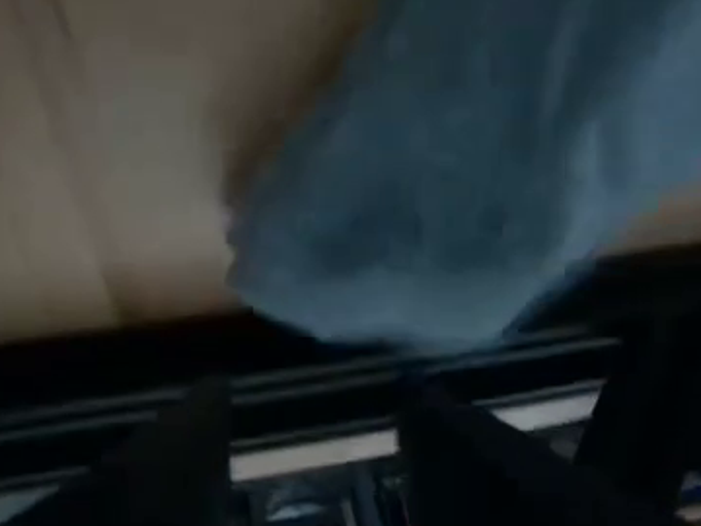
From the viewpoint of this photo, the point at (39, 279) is 5.5 inches away.
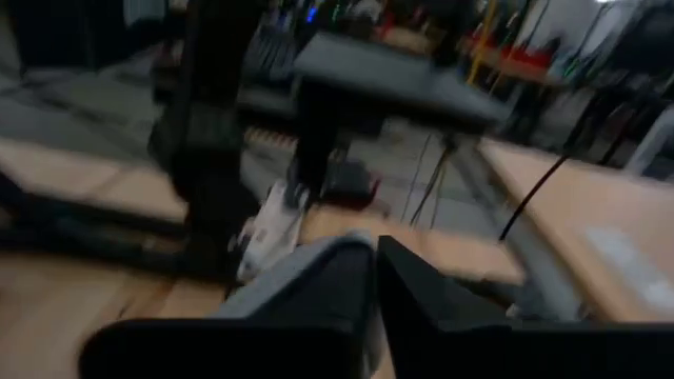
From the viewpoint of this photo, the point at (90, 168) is 19.3 inches away.
